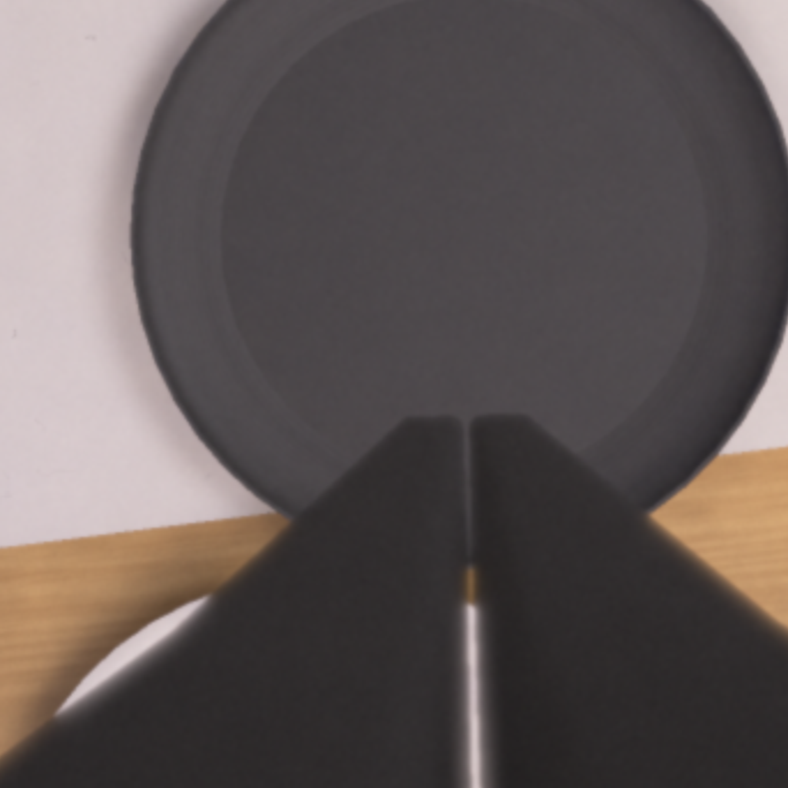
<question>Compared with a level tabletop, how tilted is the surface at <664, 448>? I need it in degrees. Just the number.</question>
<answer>23</answer>
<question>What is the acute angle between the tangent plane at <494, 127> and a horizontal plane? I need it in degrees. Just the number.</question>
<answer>0</answer>
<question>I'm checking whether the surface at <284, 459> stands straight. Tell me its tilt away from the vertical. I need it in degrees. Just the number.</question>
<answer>69</answer>
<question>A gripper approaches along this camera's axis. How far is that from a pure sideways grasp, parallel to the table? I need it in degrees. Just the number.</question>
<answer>78</answer>
